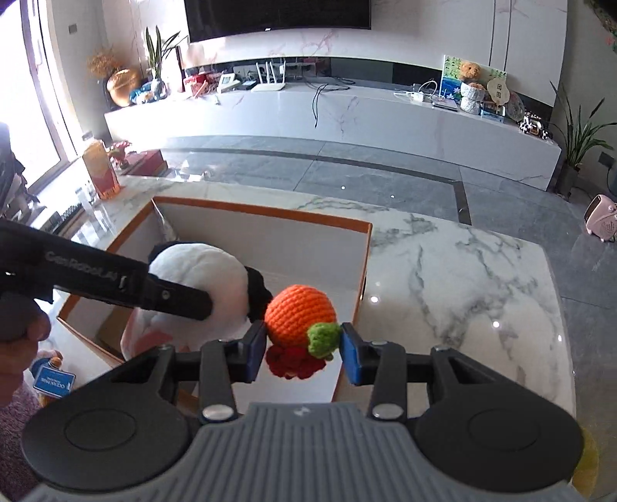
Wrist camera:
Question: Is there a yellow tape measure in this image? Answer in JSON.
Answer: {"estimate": false}

